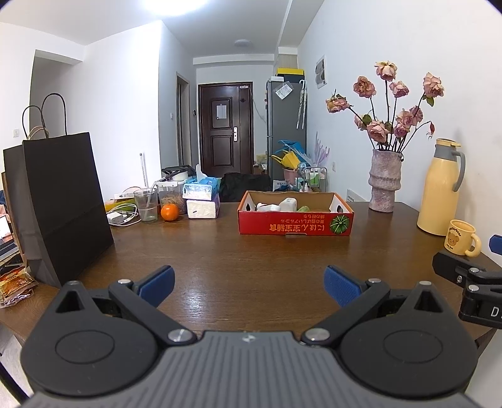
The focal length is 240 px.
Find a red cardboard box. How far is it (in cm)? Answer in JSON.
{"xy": [330, 216], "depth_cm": 62.8}
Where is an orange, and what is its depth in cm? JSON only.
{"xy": [169, 211], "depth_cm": 76.4}
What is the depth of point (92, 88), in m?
2.524
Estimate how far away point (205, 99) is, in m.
4.672
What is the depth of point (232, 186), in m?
2.168
